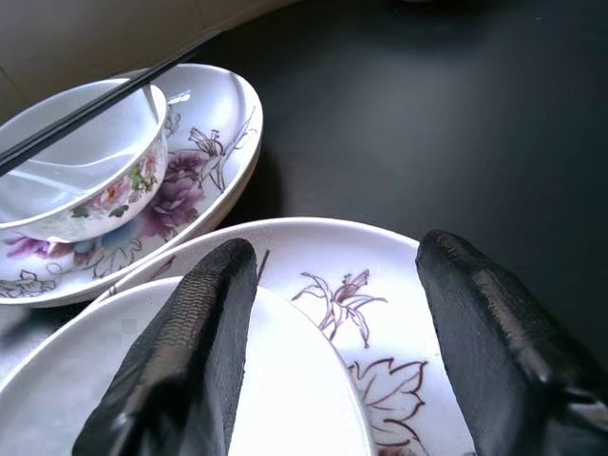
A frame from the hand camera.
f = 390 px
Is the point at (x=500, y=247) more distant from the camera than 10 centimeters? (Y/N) Y
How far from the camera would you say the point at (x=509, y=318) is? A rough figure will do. ~6 centimeters
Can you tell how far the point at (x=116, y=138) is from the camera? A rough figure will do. ~26 centimeters
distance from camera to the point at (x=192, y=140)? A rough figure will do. ~27 centimeters
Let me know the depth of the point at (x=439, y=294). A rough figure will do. ~9 centimeters
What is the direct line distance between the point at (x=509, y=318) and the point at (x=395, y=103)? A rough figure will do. ~23 centimeters
